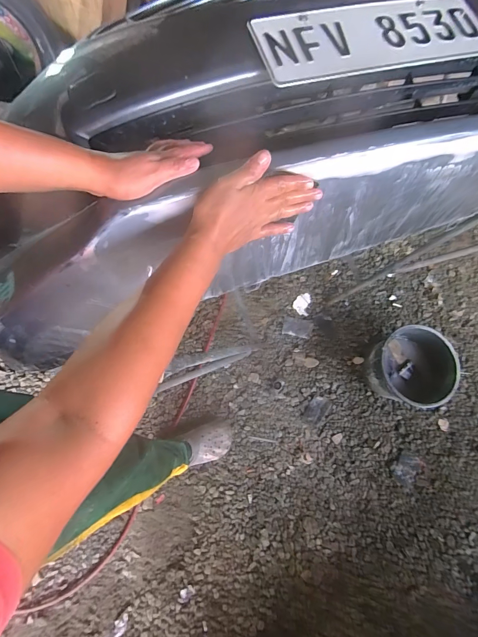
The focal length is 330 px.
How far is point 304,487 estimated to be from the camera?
1160 mm

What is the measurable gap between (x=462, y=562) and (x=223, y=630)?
32.29 inches

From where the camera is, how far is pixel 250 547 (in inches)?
43.39

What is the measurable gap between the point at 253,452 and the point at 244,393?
0.208 meters

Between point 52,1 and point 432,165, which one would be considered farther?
point 52,1

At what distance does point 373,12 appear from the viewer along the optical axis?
52.6 cm

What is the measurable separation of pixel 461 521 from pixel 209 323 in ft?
3.715

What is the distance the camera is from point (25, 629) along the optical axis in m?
1.025

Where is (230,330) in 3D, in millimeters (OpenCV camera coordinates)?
(-33, 49, 1297)

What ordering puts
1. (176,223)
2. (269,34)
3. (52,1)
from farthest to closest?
(52,1), (269,34), (176,223)

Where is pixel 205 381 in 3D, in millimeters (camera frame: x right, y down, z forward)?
(-127, 237, 1241)

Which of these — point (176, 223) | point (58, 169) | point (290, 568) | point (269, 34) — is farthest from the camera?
point (290, 568)

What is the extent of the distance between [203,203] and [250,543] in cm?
114.7

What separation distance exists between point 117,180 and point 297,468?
1.115 m

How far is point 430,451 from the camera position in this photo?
3.976 ft

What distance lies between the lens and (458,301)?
137.8 cm

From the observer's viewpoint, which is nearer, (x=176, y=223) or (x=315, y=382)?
(x=176, y=223)

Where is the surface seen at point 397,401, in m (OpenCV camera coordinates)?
(0.606, 0.318, 1.255)

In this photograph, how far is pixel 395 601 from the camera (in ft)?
3.528

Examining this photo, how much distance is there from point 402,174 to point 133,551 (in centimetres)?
130.5

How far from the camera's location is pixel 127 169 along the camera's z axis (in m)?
0.375

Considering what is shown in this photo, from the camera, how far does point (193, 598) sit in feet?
3.501

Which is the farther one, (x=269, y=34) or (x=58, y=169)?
(x=269, y=34)
